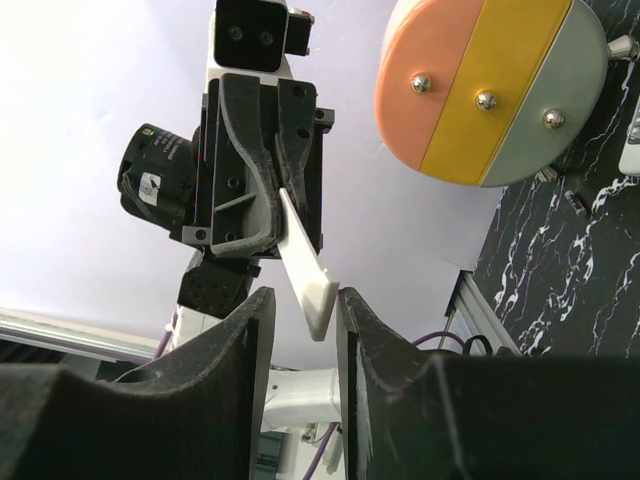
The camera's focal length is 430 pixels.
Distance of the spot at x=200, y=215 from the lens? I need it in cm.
I'd estimate 25.2 centimeters.

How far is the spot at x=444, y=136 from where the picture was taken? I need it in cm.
About 50.6 centimeters from the camera.

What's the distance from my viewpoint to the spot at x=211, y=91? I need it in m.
0.246 meters, roughly.

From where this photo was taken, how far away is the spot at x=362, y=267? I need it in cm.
Depth: 78.9 centimeters.

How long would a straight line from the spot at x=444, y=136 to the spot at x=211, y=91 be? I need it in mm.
About 335 millimeters, straight-line.

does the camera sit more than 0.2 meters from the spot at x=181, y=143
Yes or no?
yes

